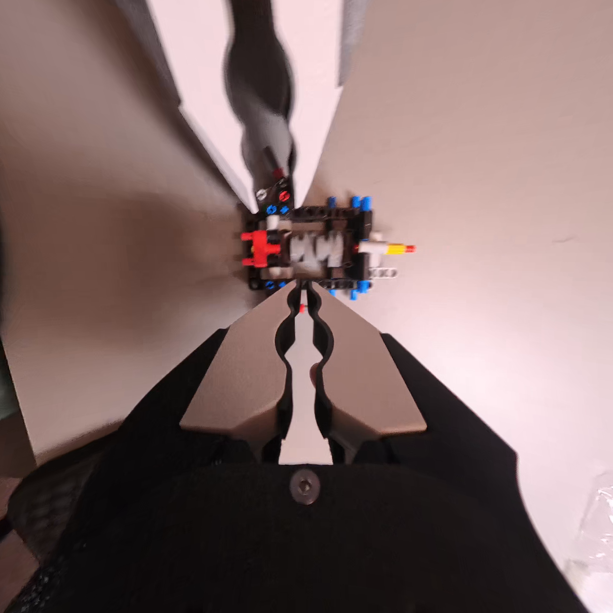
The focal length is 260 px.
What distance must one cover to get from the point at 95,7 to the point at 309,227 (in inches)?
7.59

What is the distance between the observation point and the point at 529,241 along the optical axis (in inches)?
7.28

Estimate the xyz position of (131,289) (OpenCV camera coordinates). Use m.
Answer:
(-0.136, -0.013, 0.200)

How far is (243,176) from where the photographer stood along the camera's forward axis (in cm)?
13.8

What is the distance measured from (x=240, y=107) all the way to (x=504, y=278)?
223 mm

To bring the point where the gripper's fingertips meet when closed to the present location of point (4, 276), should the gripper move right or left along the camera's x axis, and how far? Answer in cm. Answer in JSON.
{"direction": "left", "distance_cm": 23.4}

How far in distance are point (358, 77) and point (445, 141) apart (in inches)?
2.80

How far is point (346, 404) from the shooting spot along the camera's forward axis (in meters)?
0.069

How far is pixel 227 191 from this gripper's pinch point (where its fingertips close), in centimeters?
9.4

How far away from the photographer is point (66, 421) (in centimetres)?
22.3

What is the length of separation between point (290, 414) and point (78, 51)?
0.264 meters

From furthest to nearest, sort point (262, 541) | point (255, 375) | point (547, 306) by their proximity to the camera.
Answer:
point (547, 306), point (255, 375), point (262, 541)

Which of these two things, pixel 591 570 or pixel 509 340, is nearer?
pixel 509 340

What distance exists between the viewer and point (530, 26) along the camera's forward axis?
0.524 ft

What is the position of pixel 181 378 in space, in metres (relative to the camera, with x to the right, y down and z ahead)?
(-0.037, 0.021, 0.076)

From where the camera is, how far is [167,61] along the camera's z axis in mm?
100

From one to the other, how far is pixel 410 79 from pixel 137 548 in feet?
0.803

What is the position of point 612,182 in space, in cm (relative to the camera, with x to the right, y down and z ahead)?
(20.9, -8.5, 17.6)

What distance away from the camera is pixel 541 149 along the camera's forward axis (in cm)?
17.3

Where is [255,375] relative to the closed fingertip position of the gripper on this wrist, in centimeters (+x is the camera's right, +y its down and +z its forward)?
(-1.5, 3.5, -7.5)

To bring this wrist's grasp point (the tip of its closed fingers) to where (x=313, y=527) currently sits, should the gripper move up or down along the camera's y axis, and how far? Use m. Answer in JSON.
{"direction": "down", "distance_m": 0.053}

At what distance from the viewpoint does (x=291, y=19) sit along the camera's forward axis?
0.315 feet

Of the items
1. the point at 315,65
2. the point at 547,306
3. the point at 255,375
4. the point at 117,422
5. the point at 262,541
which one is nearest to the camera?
the point at 262,541

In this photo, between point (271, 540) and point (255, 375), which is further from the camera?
point (255, 375)

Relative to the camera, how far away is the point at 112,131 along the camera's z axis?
178 millimetres

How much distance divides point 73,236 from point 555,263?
357mm

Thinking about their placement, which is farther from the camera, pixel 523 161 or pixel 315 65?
pixel 523 161
